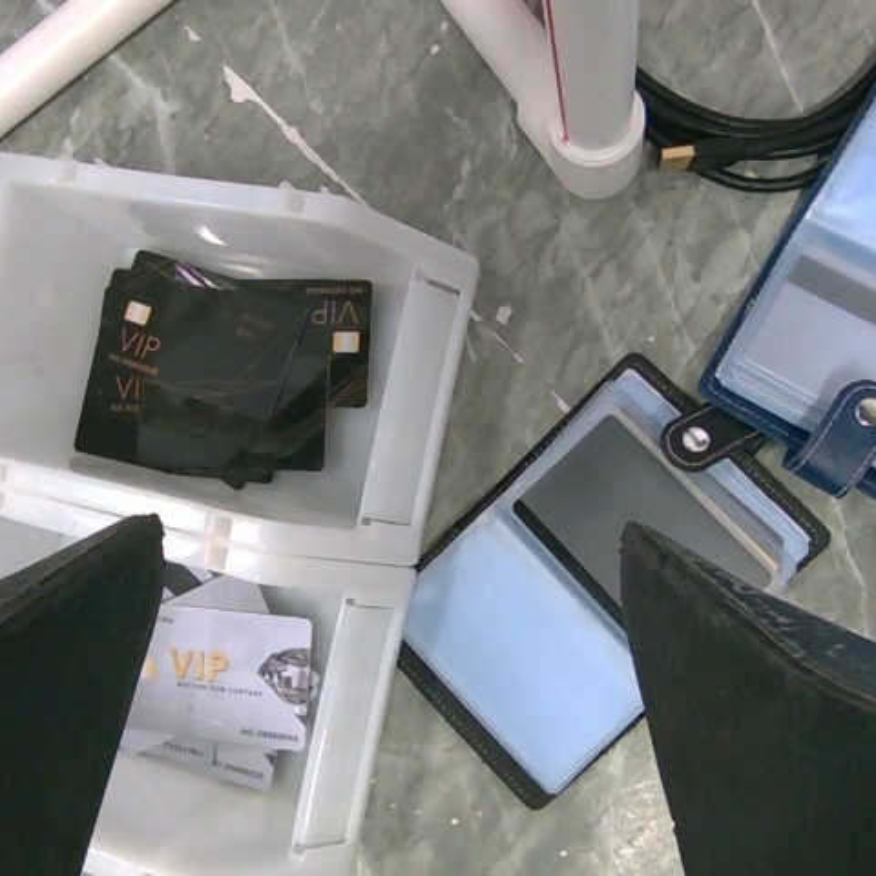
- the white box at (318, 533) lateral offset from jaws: Left: 3.0 centimeters
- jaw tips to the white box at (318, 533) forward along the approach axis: 6.6 centimeters
